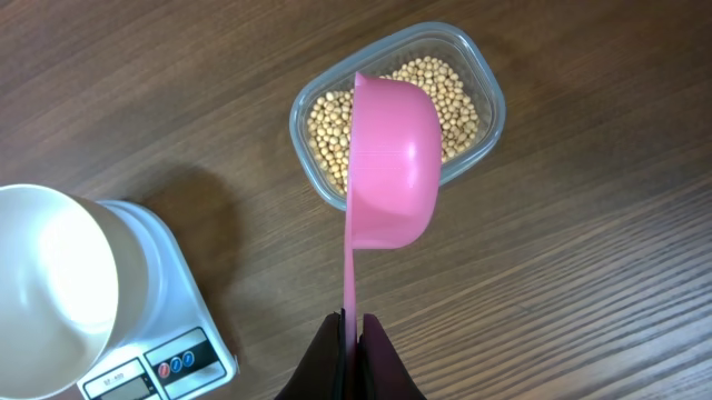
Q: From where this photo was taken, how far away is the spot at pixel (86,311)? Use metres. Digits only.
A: 0.341
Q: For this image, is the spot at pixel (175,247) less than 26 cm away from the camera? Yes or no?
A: No
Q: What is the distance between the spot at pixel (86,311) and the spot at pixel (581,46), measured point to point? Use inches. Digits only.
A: 20.9
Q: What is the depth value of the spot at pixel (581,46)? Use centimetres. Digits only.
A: 33.3
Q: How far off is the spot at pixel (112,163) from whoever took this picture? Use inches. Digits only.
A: 15.1
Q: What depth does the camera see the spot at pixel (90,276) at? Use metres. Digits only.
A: 0.341
